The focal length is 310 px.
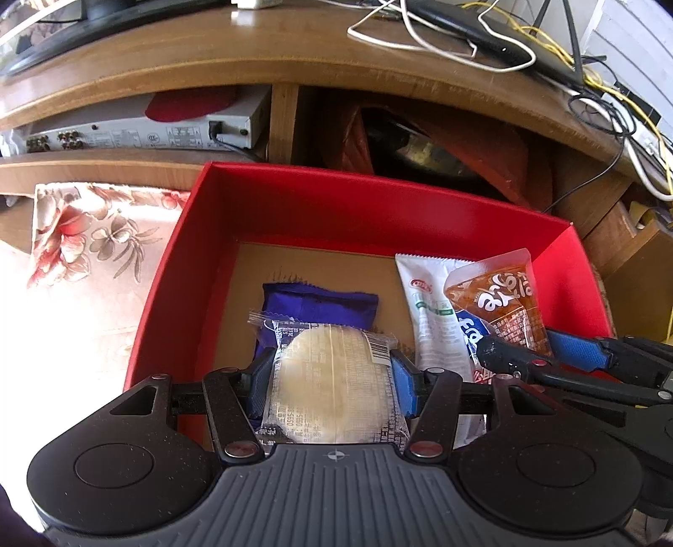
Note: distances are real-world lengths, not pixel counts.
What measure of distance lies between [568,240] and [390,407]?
8.00 inches

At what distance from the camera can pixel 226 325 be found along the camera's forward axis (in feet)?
0.65

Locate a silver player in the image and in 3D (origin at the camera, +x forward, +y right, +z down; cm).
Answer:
[139,130], at (21.8, -17.6, -13.7)

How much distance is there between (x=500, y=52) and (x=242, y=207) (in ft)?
1.00

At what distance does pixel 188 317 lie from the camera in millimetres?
162

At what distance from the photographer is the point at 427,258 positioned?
0.23m

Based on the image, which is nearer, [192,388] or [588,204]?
[192,388]

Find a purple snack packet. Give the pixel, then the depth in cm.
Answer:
(319, 304), 20.1 cm

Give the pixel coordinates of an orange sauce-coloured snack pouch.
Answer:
[500,303]

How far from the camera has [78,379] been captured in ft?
0.51

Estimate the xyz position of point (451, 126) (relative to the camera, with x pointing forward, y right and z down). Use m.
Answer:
(0.276, 0.118, -0.159)

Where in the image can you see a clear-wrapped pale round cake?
(332,378)

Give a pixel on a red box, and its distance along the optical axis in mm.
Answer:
(370, 202), 201 mm

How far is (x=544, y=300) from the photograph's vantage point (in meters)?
0.23

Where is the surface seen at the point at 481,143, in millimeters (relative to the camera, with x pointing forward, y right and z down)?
(283, 154, -148)

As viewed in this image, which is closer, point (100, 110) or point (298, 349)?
point (298, 349)

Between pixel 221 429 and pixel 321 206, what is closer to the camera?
pixel 221 429

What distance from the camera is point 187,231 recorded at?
0.516 ft

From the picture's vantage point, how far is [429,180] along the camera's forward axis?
0.34 metres

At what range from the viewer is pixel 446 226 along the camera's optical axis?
215 mm

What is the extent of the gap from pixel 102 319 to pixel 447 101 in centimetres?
28.4

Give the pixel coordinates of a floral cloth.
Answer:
(92, 235)

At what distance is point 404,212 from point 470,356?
4.10 inches
